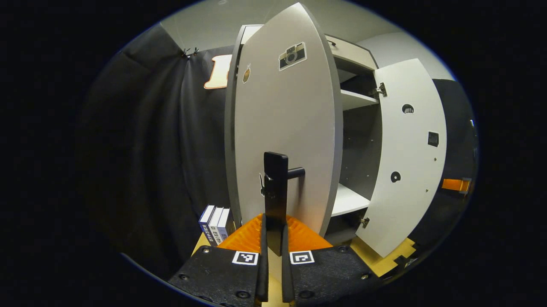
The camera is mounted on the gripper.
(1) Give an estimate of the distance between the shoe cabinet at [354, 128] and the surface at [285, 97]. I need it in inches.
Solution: about 20.8 inches
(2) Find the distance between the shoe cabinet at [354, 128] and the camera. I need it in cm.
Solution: about 52.4 centimetres
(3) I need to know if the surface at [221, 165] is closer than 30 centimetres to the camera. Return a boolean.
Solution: false
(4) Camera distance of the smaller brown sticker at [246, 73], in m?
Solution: about 0.210 metres
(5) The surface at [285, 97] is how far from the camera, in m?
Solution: about 0.129 metres
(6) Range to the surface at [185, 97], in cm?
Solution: about 58.8 centimetres
